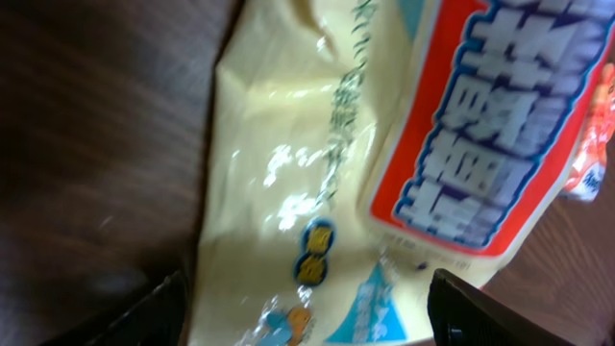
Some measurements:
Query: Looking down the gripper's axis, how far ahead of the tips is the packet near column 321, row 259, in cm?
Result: 1.4 cm or so.
